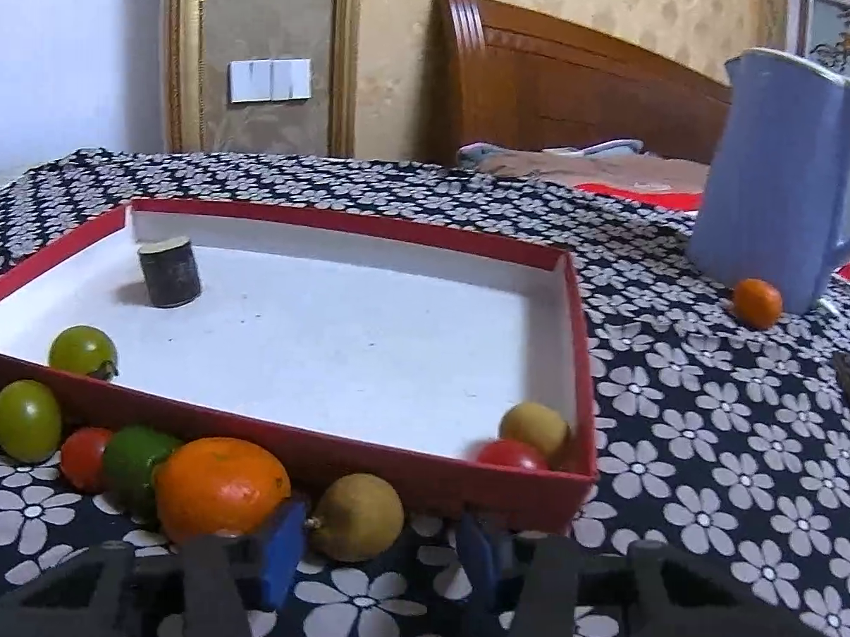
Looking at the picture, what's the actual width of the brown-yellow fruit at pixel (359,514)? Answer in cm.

2.7

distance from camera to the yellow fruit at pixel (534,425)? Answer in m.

0.190

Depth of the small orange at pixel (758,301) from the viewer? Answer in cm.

32.4

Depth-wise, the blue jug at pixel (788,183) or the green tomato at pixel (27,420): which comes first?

green tomato

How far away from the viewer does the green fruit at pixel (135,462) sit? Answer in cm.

16.6

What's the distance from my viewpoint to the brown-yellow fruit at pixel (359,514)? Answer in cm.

15.1

